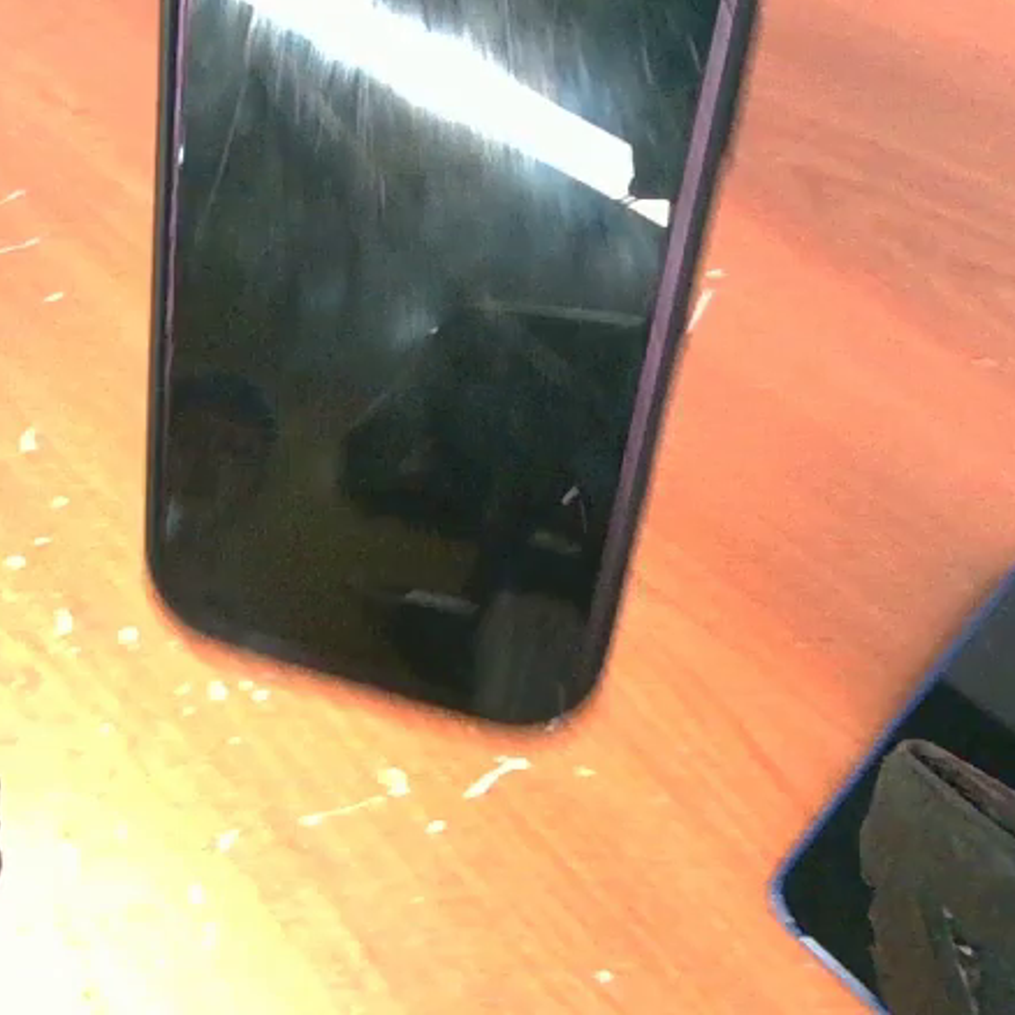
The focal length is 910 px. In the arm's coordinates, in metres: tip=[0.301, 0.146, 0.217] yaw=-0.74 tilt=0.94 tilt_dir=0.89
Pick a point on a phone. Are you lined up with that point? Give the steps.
Phone: pixel (425, 297)
Going straight down, the gripper lands at: (506, 854)
Offset right in the image ~ -0.002 m
Offset up in the image ~ 0.060 m
Image right, in the arm's axes = (cos(yaw), sin(yaw)) = (cos(-0.74), sin(-0.74)) = (0.738, -0.674)
Image up, in the arm's axes = (-sin(yaw), cos(yaw)) = (0.674, 0.738)
Move = offset right * image right + offset up * image up = -0.002 * (0.738, -0.674) + 0.060 * (0.674, 0.738) = (0.039, 0.046) m
Goal = tip + move = (0.301, 0.146) + (0.039, 0.046) = (0.340, 0.192) m
Distance to move = sqrt(0.039**2 + 0.046**2) = 0.060 m
Lined up (within 0.02 m)? 0.060 >= 0.02, so no
